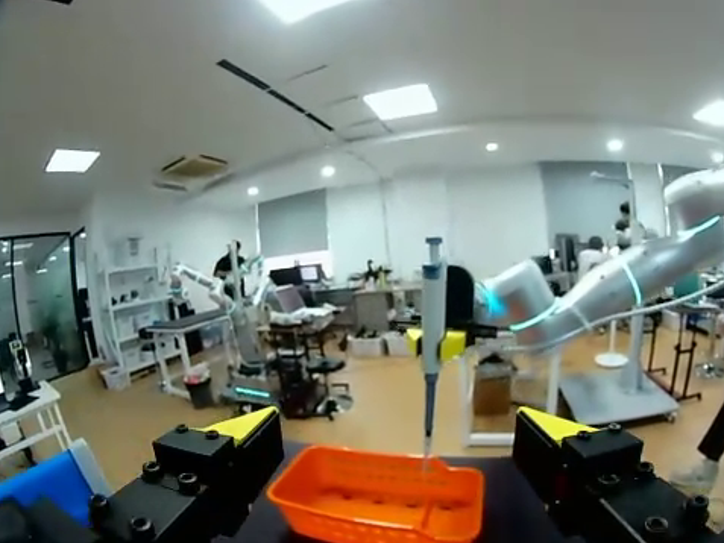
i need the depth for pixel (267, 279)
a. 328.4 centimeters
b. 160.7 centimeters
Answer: a
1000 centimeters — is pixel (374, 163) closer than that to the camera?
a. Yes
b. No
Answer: a
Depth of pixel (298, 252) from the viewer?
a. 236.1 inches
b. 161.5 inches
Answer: a
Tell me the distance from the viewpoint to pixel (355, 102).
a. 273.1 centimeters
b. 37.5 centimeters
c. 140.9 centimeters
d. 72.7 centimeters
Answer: a
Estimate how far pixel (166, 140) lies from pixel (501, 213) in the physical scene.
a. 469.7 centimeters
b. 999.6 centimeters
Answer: a
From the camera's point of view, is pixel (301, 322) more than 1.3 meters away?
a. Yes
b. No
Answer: a
